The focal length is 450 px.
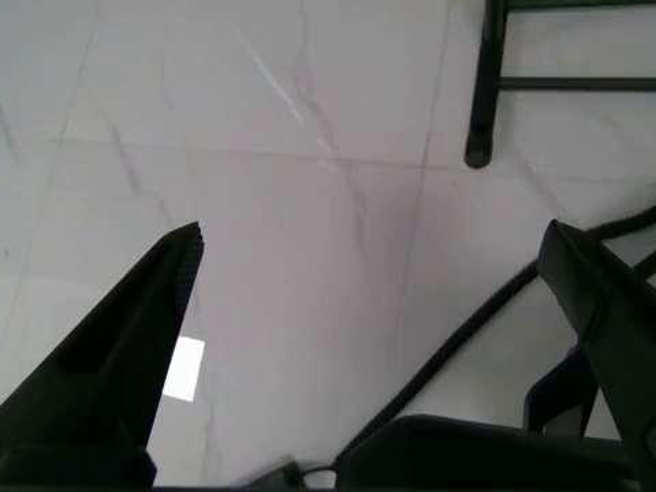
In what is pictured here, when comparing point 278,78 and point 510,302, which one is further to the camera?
point 278,78

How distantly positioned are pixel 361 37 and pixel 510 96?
0.286 metres

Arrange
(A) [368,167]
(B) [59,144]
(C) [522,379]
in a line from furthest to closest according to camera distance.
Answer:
(B) [59,144]
(A) [368,167]
(C) [522,379]

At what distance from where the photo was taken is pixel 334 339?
27.59 inches

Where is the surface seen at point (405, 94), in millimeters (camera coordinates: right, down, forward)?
(132, -256, 751)

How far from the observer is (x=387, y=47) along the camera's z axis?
30.67 inches

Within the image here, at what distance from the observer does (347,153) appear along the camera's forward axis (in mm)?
758

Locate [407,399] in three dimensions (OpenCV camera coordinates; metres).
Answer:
(0.119, 0.228, 0.651)

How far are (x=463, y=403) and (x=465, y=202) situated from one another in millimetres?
300

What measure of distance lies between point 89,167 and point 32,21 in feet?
1.496

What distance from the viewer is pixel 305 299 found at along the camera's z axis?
0.726 meters

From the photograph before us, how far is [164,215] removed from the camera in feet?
2.735

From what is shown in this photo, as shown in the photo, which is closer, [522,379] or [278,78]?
[522,379]

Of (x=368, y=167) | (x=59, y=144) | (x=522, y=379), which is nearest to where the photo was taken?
(x=522, y=379)

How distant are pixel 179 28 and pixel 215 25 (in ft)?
0.277

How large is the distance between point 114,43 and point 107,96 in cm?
12.9

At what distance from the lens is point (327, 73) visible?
0.802 m

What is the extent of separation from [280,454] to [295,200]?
1.352ft

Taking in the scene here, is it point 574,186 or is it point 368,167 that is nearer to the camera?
point 574,186

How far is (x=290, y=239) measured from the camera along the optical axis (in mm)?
755

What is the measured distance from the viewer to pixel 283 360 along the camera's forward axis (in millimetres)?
717

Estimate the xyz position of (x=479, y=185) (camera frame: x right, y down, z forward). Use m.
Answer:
(0.235, -0.094, 0.686)

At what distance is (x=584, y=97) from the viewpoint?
0.665 metres
